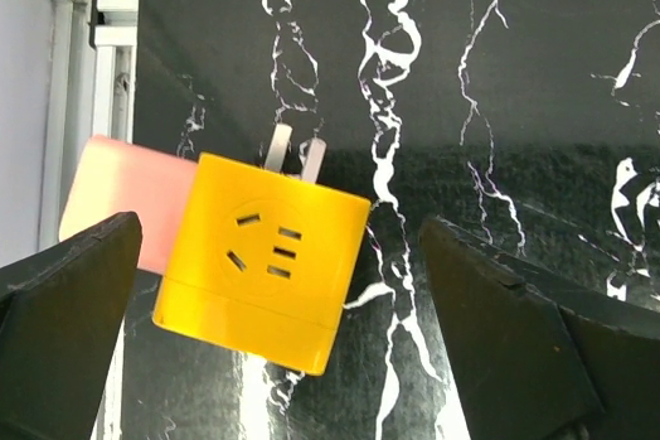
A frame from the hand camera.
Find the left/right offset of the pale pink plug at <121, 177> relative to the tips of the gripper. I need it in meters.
0.057 meters left or so.
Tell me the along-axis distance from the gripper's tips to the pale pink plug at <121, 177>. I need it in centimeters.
The pale pink plug at <121, 177> is 2.7 centimeters ahead.
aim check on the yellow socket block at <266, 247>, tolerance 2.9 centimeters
yes
